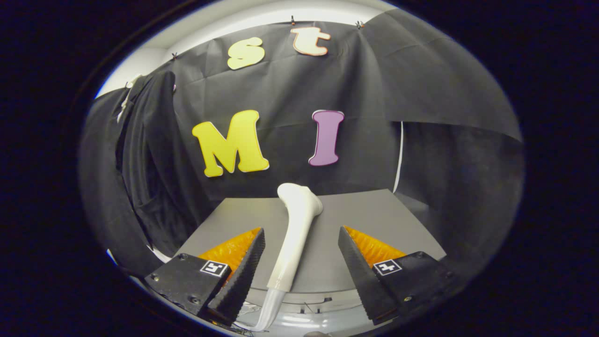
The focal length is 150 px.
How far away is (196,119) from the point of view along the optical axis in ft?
1.885

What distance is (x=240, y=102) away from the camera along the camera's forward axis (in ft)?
1.912

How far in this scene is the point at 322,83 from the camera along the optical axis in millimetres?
575

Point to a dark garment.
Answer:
(149, 154)

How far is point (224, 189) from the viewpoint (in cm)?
73.2

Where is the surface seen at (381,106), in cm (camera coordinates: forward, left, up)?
(59.7, -37.7, 35.5)

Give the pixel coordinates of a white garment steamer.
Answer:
(295, 234)

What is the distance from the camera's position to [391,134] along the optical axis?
2.115 feet

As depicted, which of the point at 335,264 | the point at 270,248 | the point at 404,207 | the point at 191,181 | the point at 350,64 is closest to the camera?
the point at 335,264

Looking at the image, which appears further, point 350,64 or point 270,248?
point 350,64

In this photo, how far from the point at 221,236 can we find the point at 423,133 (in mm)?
783

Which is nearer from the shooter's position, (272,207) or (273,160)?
(272,207)

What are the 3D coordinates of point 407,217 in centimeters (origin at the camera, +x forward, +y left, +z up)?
(24.1, -21.4, -11.3)

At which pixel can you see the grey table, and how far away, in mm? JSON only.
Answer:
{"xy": [402, 220], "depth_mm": 239}

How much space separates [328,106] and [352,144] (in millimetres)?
238

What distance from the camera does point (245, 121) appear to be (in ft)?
2.019

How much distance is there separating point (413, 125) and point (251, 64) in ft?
2.687

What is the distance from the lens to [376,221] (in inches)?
10.12

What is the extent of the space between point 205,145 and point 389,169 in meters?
0.961

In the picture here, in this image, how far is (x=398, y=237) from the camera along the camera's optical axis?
0.200m
